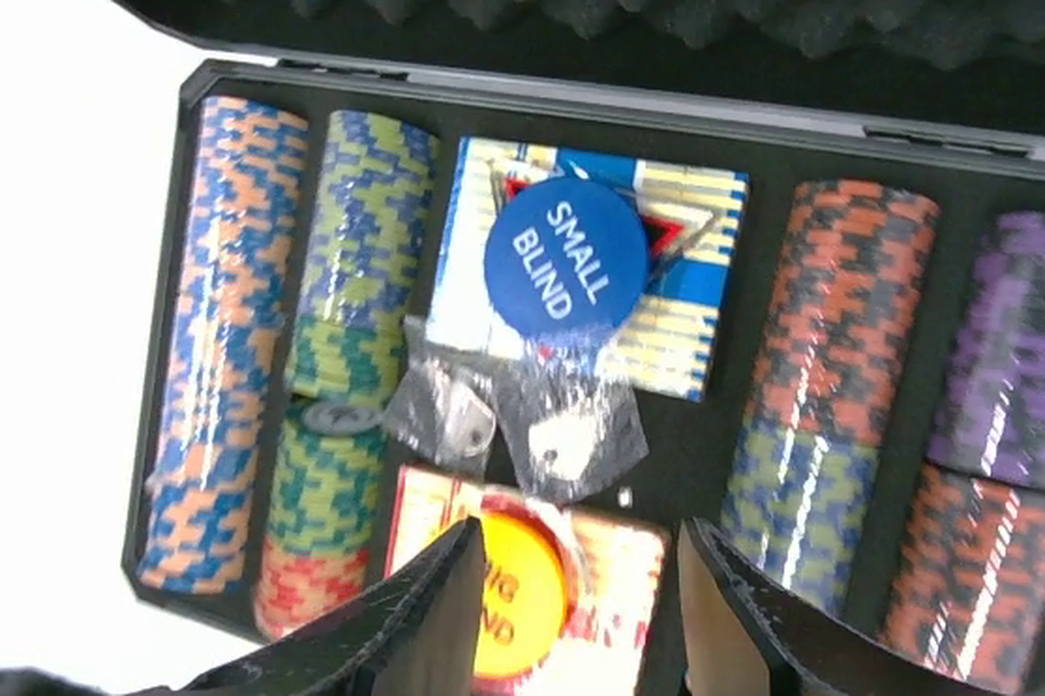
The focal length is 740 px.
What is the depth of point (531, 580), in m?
0.21
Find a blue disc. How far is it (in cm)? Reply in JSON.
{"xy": [569, 254], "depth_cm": 20.6}
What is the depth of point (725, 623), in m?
0.10
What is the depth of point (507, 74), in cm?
22.3
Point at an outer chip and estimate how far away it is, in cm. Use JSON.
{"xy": [985, 541], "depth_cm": 18.9}
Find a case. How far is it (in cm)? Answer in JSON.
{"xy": [985, 94], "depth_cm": 18.6}
